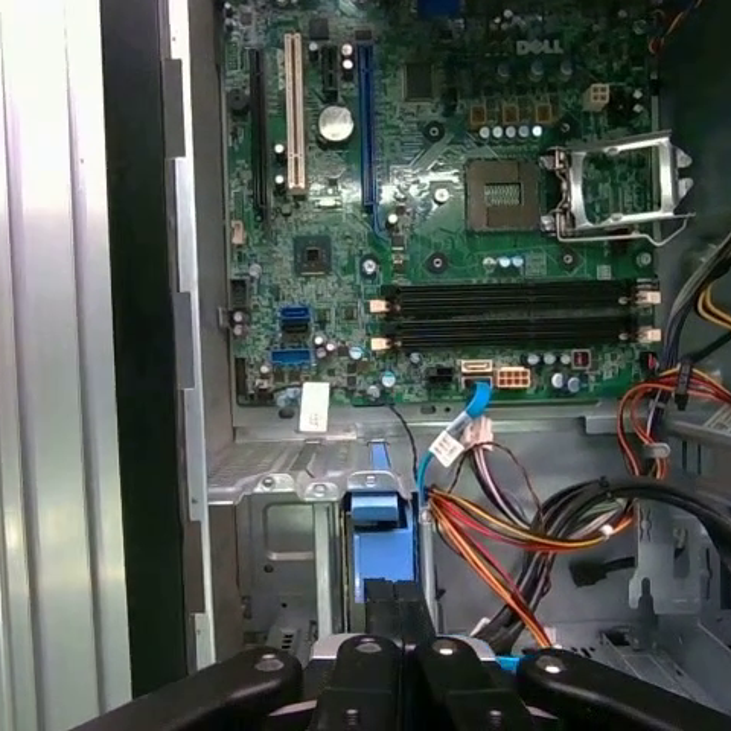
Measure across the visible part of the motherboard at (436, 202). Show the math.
Actual size ~ 24.6 cm
Edges: (227, 202), (661, 202)
Apparent size = 661 - 227 = 434 px
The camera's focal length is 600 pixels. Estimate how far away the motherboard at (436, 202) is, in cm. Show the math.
Distance from the camera = focal length * actual size / apparent size = 600 * 24.6 / 434 = 34.0 cm
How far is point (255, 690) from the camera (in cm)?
9.8
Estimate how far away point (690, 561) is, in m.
0.309
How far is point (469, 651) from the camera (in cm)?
11.2
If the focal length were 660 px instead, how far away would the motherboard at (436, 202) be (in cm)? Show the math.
Distance from the camera = focal length * actual size / apparent size = 660 * 24.6 / 434 = 37.4 cm
